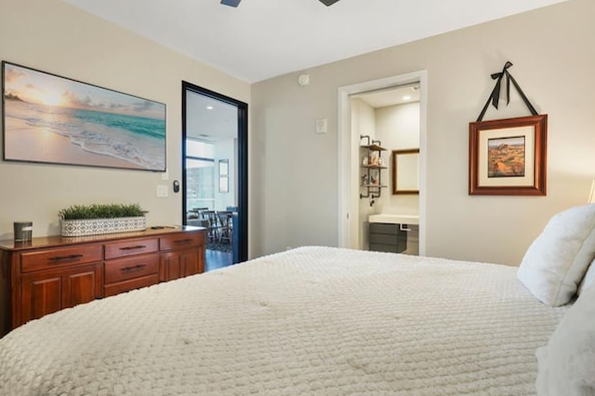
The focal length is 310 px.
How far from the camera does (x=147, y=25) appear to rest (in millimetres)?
2799

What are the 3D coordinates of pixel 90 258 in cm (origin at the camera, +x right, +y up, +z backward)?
(-143, -42, -220)

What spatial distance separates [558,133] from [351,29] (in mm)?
1906

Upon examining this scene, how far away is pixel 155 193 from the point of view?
10.2 feet

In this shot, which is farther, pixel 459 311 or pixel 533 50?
pixel 533 50

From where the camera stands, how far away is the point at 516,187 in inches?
99.6

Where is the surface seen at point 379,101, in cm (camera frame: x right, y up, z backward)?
(122, 144, -458)

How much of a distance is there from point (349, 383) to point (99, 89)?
2.97 meters

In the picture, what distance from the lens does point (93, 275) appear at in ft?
7.28

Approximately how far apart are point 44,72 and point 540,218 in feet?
13.0

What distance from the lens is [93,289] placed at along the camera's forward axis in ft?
7.30

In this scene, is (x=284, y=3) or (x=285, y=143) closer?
(x=284, y=3)

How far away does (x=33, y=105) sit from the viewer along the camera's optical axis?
2293 millimetres

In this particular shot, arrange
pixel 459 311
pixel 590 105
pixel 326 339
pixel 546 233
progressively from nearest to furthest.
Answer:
pixel 326 339 < pixel 459 311 < pixel 546 233 < pixel 590 105

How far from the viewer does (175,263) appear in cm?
277

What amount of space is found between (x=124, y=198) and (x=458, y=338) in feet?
9.41

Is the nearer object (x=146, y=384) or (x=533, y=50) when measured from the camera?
(x=146, y=384)

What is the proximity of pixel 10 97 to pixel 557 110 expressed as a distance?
158 inches

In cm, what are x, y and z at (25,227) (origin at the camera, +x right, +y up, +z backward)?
(-181, -20, -213)

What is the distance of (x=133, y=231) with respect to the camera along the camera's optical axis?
2.67 m

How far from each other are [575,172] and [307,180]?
243 centimetres

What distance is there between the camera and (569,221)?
1166 millimetres

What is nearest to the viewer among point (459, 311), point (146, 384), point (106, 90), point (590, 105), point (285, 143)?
point (146, 384)
